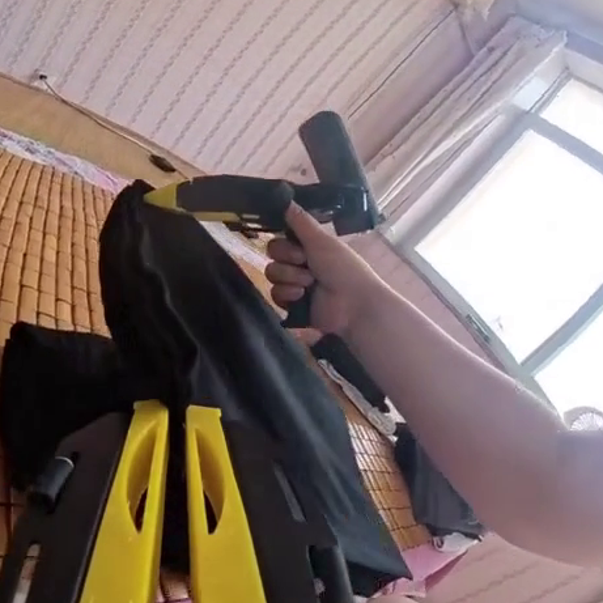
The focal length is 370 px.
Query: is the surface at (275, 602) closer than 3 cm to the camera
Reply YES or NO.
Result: NO.
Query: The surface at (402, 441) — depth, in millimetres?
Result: 1016
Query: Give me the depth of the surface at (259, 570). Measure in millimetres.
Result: 60
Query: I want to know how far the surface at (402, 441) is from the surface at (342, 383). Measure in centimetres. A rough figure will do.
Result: 25
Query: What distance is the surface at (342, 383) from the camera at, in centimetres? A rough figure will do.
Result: 102
